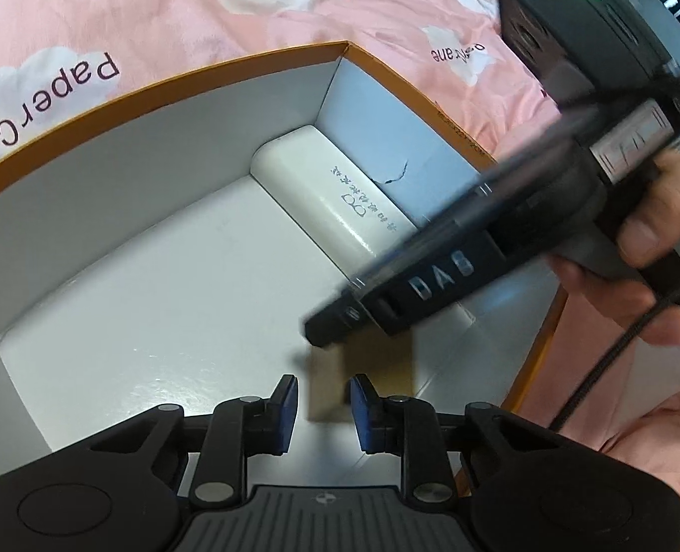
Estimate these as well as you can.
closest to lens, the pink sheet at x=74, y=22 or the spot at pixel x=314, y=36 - The pink sheet at x=74, y=22.
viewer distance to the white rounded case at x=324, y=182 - 26.7 cm.
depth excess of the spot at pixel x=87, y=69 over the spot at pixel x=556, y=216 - 10.5 cm.
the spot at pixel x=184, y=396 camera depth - 19.5 cm.
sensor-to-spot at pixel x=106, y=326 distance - 19.3 cm.
